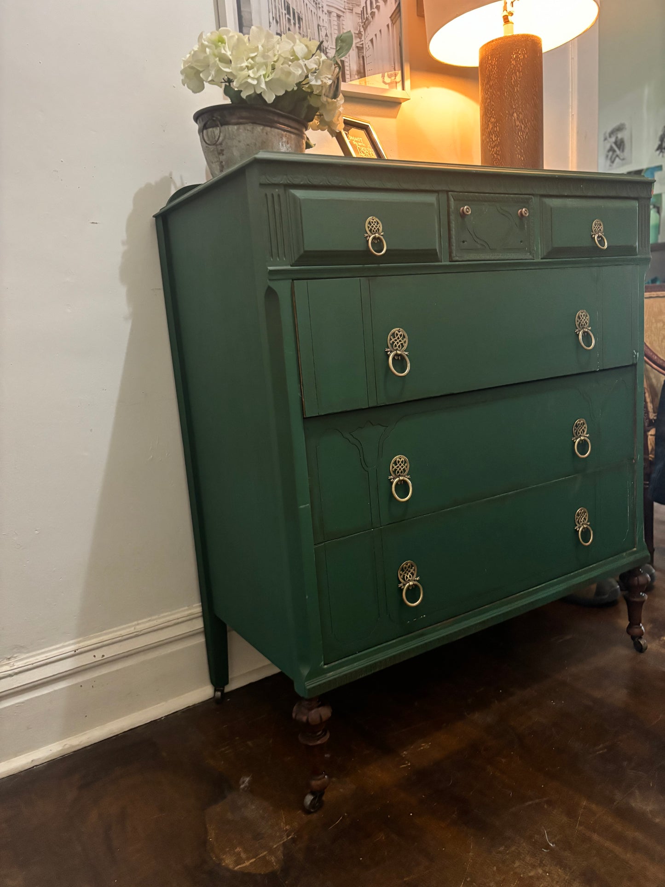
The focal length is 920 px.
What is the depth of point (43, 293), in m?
1.768
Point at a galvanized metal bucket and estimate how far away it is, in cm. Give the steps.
Pixel: (245, 134)
Opposite edges: (199, 136), (306, 130)
Apparent span = sqrt((306 - 199)^2 + (136 - 130)^2) = 107 px
Physical span: about 19.4 cm
Distance from the camera = focal length * physical span / apparent span = 920 * 19.4 / 107 = 166.8 cm
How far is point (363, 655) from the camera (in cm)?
165.3
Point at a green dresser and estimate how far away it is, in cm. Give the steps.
Pixel: (405, 402)
Opposite edges: (308, 805), (471, 171)
Apparent span = sqrt((471 - 308)^2 + (805 - 171)^2) = 655 px
Physical span: about 120.9 cm
Distance from the camera = focal length * physical span / apparent span = 920 * 120.9 / 655 = 169.8 cm
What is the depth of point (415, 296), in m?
1.624
